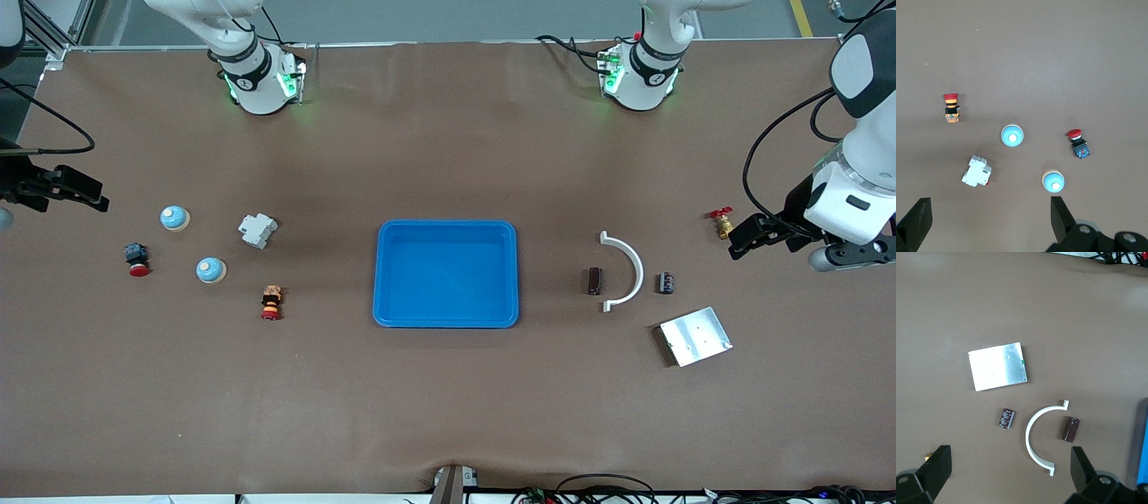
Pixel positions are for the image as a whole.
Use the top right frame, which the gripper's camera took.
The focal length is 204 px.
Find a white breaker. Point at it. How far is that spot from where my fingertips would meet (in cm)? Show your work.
Where the fingertips would meet: pixel (990, 200), depth ≈ 16.4 cm
White breaker: pixel (977, 171), depth ≈ 56.6 cm
Forward = object depth − fingertip depth = 56.6 − 16.4 = 40.2 cm
Right of the fingertips ≈ -6.3 cm
Down from the fingertips ≈ 6.4 cm
Straight-line distance = √(forward² + right² + down²) = √(40.2² + (-6.3)² + 6.4²) = 41.2 cm
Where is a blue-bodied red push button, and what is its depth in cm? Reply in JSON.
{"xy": [1079, 143], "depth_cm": 56.1}
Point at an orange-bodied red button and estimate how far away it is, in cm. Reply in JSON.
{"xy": [951, 107], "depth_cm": 54.4}
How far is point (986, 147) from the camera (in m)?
0.591
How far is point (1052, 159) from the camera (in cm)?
59.6
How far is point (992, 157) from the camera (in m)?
0.597
